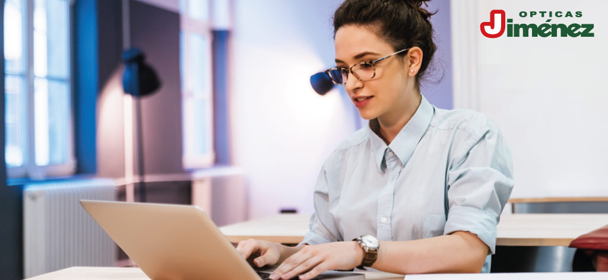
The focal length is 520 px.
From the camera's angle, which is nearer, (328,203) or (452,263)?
(452,263)

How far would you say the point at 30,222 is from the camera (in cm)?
341

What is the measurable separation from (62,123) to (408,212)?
3420 mm

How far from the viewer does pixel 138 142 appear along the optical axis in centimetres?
453

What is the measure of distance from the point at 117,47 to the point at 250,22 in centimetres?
191

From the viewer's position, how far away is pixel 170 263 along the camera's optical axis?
3.11 ft

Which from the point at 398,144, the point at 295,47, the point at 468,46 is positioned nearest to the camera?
the point at 398,144

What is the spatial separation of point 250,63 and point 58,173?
2.55m

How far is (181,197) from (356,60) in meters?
3.99

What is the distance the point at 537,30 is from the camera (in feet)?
13.3

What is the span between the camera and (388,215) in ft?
4.19

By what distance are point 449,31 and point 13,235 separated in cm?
355

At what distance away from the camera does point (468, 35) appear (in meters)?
4.20

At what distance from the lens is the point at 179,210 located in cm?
81

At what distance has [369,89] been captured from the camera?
1279 millimetres

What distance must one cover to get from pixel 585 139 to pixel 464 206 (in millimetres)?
3346

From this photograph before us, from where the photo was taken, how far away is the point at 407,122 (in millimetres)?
1369

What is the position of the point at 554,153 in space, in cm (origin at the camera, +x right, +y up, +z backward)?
(191, -10, -401)

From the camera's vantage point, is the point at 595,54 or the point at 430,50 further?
the point at 595,54

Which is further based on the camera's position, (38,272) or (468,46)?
(468,46)

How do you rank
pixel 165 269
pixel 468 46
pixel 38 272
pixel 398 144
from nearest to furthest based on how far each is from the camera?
pixel 165 269 < pixel 398 144 < pixel 38 272 < pixel 468 46

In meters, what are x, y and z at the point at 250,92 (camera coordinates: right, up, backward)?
(-0.59, 0.52, -5.82)

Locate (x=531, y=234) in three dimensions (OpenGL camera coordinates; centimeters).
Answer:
(68, -28, -157)
